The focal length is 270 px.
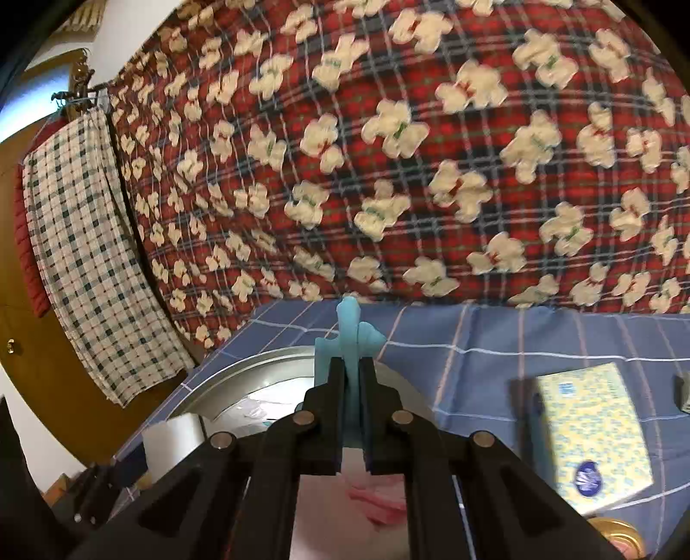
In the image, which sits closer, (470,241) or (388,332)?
(470,241)

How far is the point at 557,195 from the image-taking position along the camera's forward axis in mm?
216

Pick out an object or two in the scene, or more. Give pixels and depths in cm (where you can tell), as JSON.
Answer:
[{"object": "blue checked cloth", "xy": [518, 345], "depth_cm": 27.3}, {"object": "yellow-and-blue tissue pack", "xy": [591, 435]}, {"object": "gold lid", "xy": [617, 534]}, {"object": "white sponge", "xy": [173, 440], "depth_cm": 12.6}, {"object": "teal cloth", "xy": [352, 328], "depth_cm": 12.8}]

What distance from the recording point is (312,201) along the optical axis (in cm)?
35.5

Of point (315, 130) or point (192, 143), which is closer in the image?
point (315, 130)

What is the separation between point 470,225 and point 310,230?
8.90 inches

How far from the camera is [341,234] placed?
1.206 ft

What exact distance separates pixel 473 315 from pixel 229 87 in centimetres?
51.4

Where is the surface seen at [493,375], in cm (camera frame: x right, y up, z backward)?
(15.8, -8.6, -24.9)

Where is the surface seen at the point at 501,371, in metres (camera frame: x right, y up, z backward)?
(0.170, -0.083, -0.250)

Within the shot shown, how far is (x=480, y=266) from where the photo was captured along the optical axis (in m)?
0.314

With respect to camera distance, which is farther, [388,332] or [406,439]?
[388,332]

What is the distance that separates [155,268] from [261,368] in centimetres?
64.7

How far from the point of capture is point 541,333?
27.3 centimetres

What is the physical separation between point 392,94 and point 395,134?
4.9 cm

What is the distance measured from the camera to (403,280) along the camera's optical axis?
380mm

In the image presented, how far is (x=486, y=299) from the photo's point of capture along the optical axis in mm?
341

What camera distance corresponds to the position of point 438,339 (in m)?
0.323
